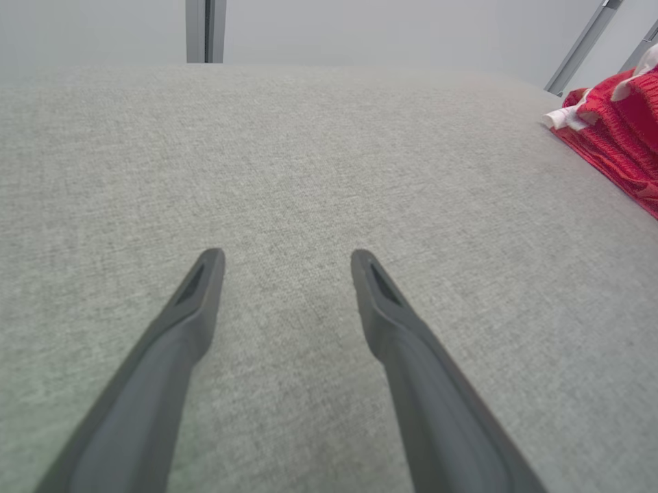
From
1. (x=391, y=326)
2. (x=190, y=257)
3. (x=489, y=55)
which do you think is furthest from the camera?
(x=489, y=55)

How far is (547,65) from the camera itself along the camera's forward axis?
95.2 centimetres

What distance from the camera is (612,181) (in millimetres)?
259

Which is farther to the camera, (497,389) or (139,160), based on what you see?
(139,160)

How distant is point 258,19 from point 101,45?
9.61 inches

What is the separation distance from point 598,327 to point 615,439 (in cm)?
4.7

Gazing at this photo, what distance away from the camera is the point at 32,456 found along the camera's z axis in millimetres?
70

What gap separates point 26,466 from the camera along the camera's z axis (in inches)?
2.70

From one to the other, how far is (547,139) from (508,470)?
299 millimetres

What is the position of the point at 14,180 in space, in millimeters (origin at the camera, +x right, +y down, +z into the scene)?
(-124, -26, 120)

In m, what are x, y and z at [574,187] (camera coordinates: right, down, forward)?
(0.161, -0.039, 0.231)

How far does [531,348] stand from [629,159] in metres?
0.23

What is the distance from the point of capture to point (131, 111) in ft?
0.56

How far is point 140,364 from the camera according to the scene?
0.208ft

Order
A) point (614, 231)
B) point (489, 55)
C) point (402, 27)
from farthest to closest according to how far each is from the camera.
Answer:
point (489, 55)
point (402, 27)
point (614, 231)

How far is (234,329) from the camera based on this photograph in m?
0.10

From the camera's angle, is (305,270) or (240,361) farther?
(305,270)

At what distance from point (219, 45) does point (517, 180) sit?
52.0cm

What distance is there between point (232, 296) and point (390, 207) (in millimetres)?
88

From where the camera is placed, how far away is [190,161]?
151mm

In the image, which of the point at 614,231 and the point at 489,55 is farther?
the point at 489,55

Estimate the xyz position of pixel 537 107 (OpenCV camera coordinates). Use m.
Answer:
(0.210, -0.140, 0.349)

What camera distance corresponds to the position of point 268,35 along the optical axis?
55.5 cm
